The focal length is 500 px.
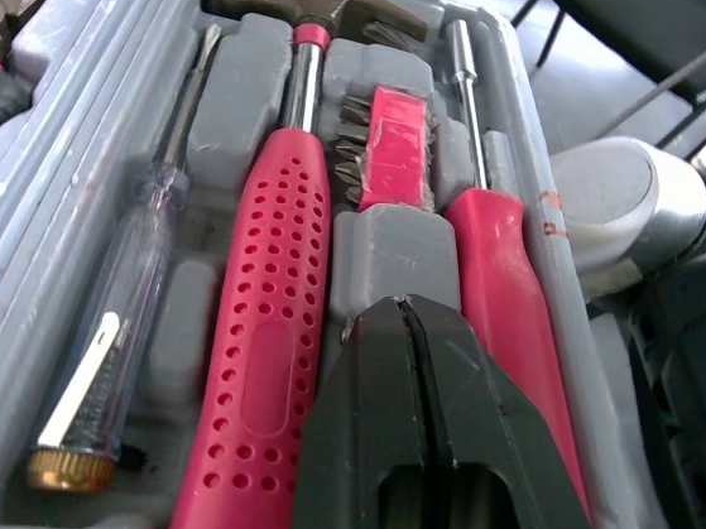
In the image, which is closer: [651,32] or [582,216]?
[582,216]

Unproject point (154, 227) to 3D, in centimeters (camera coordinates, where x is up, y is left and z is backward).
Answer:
(0.8, 4.2, -10.6)

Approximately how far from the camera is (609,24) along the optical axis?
2.784ft

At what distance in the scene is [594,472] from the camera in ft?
0.325

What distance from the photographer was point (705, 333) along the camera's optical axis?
211 mm

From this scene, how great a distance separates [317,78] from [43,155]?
0.076 meters

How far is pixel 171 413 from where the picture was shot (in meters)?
0.092

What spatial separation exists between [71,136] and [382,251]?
0.072 m

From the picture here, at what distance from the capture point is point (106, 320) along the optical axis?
9.1cm

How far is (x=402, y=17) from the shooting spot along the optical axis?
0.565ft

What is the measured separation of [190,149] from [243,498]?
77 mm

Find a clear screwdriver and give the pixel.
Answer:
[126, 341]

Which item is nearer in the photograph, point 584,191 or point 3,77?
point 3,77

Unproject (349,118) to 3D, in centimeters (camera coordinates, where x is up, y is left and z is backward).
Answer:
(4.2, 0.1, -14.3)

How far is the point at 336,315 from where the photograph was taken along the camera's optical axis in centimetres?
10.7

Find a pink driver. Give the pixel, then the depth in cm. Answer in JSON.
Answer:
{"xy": [505, 289], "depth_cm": 11.4}

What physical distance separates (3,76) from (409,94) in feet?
0.341

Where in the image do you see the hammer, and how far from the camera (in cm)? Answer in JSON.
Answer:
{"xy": [273, 341], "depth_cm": 9.4}

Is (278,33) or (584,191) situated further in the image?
(584,191)

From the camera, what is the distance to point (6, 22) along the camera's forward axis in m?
0.121
